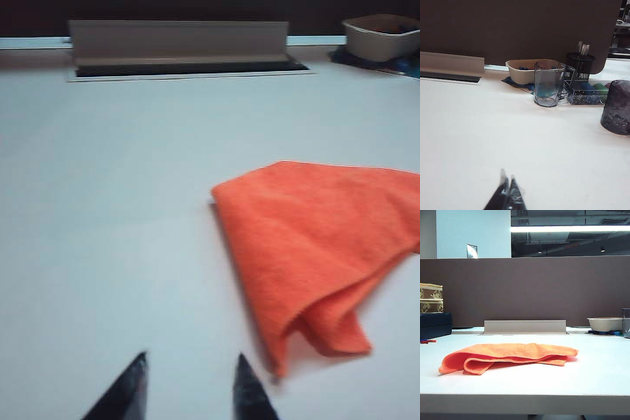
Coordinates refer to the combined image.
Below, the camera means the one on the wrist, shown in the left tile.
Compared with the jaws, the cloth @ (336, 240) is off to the right.
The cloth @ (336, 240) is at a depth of 28.9 cm.
